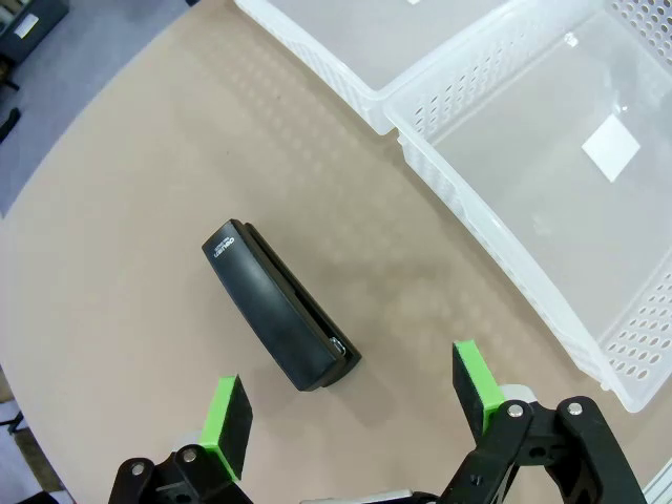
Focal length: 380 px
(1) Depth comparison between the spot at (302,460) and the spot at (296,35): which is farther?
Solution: The spot at (302,460)
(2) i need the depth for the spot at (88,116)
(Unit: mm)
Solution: 300 millimetres
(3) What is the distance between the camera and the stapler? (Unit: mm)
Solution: 205 millimetres
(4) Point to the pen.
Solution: No pen visible
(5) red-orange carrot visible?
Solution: No
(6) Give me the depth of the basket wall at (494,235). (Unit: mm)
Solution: 168 millimetres
